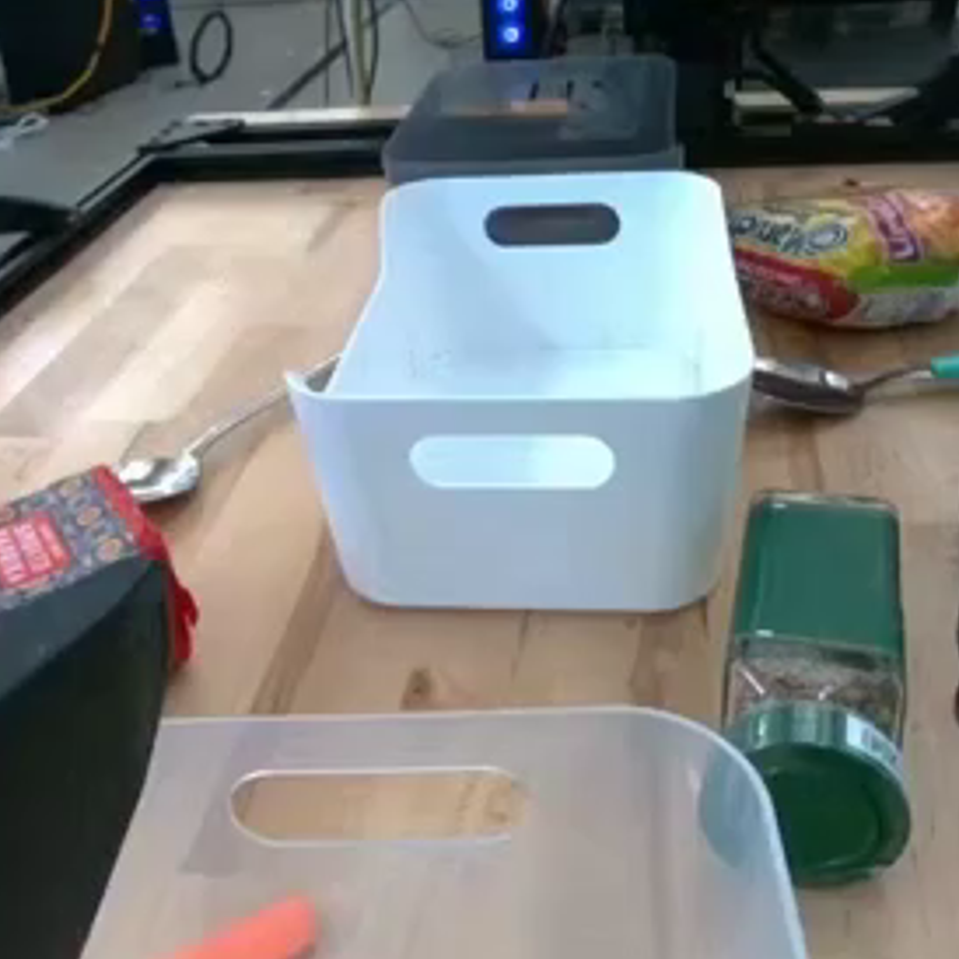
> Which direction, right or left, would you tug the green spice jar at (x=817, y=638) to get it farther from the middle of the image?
right
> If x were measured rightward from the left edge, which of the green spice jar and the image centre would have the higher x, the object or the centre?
the object
